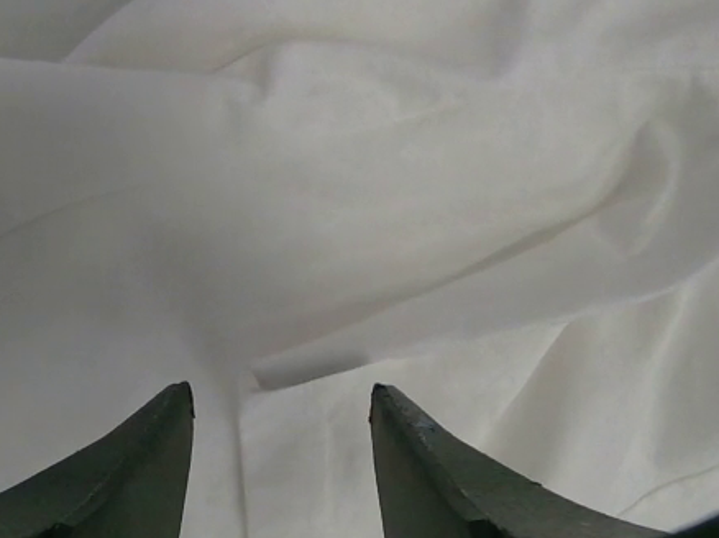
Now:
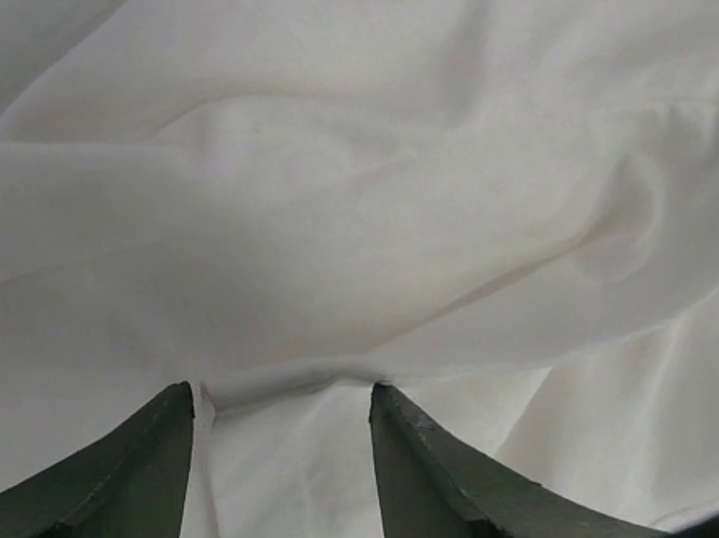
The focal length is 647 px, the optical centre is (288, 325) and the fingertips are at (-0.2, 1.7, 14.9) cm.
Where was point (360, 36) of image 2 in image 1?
out of view
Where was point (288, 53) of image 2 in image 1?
[347, 3]
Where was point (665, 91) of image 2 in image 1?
[689, 59]
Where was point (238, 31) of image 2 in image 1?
out of view
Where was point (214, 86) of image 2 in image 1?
[278, 29]
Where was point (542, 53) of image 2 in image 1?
[579, 17]
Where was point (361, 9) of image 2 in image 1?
out of view
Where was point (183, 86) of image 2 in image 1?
[249, 27]
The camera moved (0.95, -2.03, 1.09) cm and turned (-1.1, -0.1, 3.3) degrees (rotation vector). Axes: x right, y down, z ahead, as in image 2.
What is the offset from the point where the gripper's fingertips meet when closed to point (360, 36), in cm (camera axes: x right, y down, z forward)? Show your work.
Match in image 1: out of view, so can't triangulate
Estimated depth ≈ 13.3 cm
Right of the camera = (x − centre x) × depth / focal length = (360 − 288) × 13.3 / 647 = 1.5 cm
Down from the camera = (y − centre y) × depth / focal length = (36 − 325) × 13.3 / 647 = -5.9 cm
Offset = (right, down, depth) − fingertips = (1.5, -5.9, 13.3) − (-0.2, 1.7, 14.9) = (1.7, -7.6, -1.6) cm
Is that point where the fingertips would close? no
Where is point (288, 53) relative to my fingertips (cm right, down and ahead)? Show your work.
Match in image 1: (347, 3)
Lens distortion: small
Corrected for the turn = (347, 3) rotated by (1.1, 0.1, -3.3) degrees = (330, -16)
Parallax in y = -16 − 53 = -69 px
Pixels from centre = -16 − 325 = -341 px
Depth = (focal length × move down − pixels from centre × move ahead) / parallax = (647 × (-2.03) − (-341) × 1.09) / (-69) = (-1313.41 − (-371.69)) / (-69) = -941.72 / (-69) = 13.6 cm
Right of the camera = (x − centre x) × depth / focal length = (288 − 288) × 13.6 / 647 = 0.0 cm
Down from the camera = (y − centre y) × depth / focal length = (53 − 325) × 13.6 / 647 = -5.7 cm
Offset = (right, down, depth) − fingertips = (0.0, -5.7, 13.6) − (-0.2, 1.7, 14.9) = (0.2, -7.4, -1.3) cm
Is that point where the fingertips would close? no
